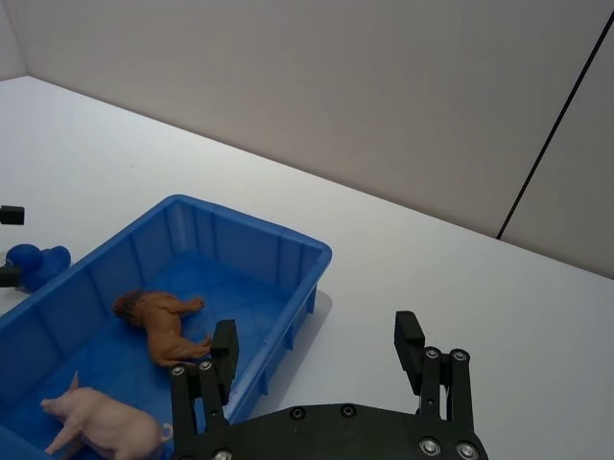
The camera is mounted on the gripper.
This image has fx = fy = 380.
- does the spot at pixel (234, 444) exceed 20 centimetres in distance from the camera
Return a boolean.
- False
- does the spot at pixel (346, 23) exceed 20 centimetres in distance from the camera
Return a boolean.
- True
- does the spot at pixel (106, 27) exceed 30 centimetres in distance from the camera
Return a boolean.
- True
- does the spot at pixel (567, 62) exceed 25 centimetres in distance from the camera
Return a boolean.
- True
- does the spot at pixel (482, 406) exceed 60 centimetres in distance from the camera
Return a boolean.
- False
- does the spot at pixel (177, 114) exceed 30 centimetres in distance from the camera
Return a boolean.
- True
